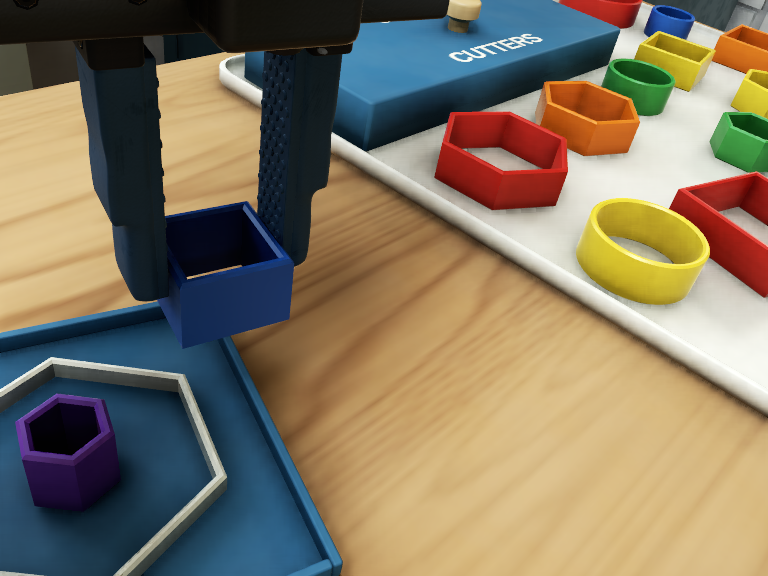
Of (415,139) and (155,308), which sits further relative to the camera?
(415,139)

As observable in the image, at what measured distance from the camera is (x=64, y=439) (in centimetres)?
23.4

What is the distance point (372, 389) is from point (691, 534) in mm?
135

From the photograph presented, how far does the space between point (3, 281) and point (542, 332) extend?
0.824 ft

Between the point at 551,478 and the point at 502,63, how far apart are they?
1.094ft

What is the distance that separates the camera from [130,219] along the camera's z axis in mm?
188

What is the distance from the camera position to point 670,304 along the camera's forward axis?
369 mm

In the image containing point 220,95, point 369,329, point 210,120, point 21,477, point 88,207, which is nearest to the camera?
point 21,477

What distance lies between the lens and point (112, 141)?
0.172 meters

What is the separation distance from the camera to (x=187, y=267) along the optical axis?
23.9 centimetres

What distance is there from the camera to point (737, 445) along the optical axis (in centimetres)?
30.6

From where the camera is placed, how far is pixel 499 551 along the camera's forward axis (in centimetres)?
24.8

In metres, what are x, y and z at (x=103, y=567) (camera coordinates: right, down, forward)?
(-0.084, 0.084, 0.210)

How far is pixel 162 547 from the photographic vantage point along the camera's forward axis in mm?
214

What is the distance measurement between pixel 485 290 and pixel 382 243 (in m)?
0.062

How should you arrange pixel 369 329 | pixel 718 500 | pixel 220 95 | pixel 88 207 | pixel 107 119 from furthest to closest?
pixel 220 95 > pixel 88 207 > pixel 369 329 > pixel 718 500 > pixel 107 119

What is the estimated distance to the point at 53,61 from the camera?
1899 millimetres

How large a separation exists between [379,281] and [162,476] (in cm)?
15.4

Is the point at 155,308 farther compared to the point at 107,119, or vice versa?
the point at 155,308

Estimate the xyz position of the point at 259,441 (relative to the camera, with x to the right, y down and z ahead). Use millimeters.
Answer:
(-45, 56, 254)

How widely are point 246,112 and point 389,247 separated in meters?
0.166

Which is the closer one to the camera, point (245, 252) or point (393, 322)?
point (245, 252)

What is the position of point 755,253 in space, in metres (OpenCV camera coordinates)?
(0.204, -0.019, 0.385)
